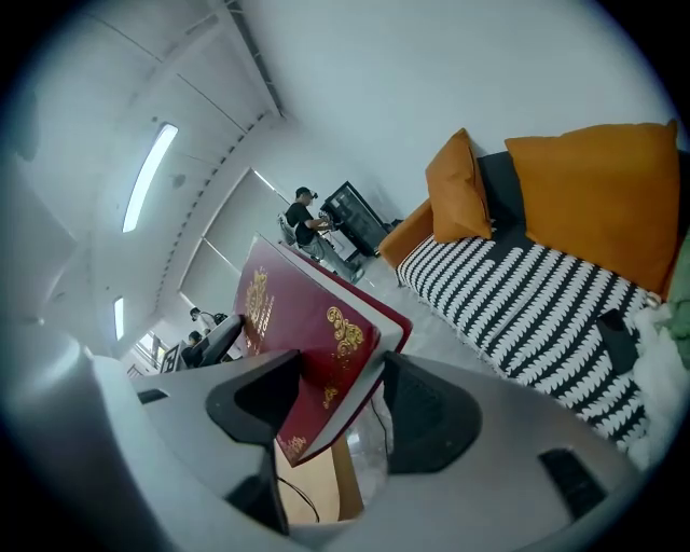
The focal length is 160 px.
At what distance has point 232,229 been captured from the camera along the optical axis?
2.599 m

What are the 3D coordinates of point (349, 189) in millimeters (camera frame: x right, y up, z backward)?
(46, 993, -1815)

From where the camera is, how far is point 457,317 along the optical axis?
50.6 cm

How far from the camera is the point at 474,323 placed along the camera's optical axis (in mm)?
439

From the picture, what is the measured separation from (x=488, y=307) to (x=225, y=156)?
3.513 meters

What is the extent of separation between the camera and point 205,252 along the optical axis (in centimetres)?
271.8

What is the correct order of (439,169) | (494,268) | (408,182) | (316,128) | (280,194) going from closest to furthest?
(494,268) < (439,169) < (408,182) < (316,128) < (280,194)

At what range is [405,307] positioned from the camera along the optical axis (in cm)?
122.3

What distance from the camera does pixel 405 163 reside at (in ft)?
3.711

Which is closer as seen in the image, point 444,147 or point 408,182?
point 444,147

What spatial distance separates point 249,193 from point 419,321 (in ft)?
10.102

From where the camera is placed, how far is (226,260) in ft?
9.238

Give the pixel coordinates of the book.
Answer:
(306, 346)

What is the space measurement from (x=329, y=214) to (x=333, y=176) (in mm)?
912

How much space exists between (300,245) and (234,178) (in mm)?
1861

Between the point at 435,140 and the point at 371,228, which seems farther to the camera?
the point at 371,228

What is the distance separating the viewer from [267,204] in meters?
2.508

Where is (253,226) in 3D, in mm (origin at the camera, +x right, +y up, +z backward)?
(-1644, 815, -2628)
